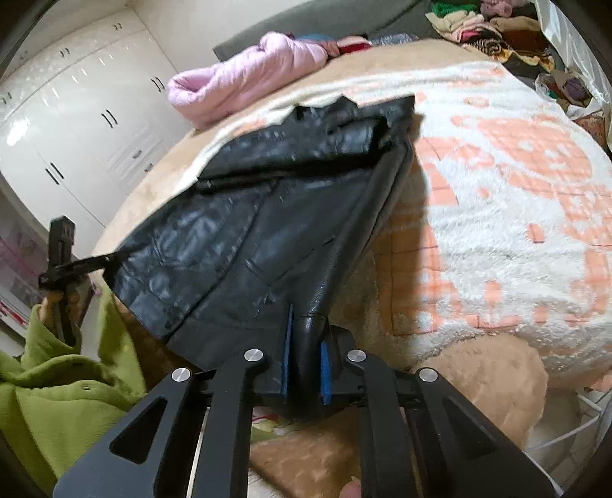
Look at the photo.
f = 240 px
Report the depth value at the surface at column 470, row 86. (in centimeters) about 35.1 centimeters
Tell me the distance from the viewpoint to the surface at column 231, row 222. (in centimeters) about 32.3 centimeters
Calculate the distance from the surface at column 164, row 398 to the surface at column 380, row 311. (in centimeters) about 17.4 centimeters
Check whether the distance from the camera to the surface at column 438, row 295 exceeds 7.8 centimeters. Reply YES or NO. YES
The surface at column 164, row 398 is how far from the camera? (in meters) about 0.054 meters
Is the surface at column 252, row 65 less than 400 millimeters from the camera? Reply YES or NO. NO
